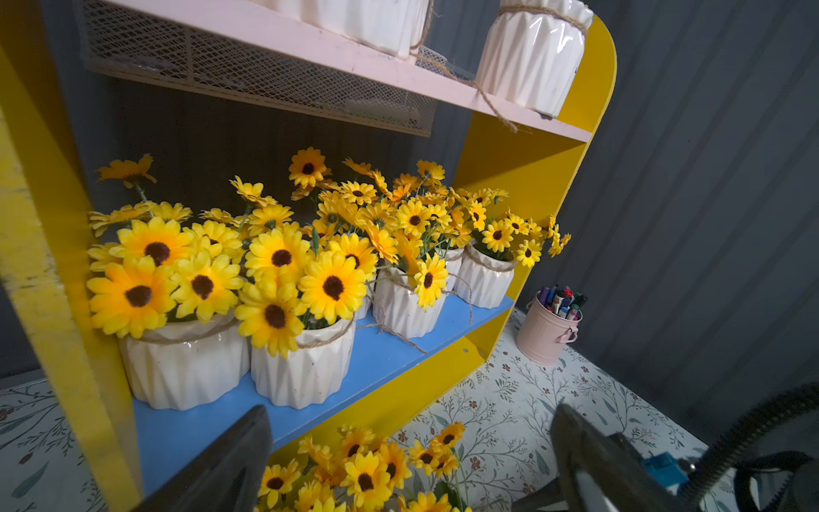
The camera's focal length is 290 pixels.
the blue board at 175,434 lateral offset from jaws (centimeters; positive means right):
-17.7
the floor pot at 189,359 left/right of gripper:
left
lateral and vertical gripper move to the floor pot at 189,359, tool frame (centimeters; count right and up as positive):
(-16.3, -7.2)
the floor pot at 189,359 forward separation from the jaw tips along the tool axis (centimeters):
9.4
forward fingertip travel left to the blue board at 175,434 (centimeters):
7.3
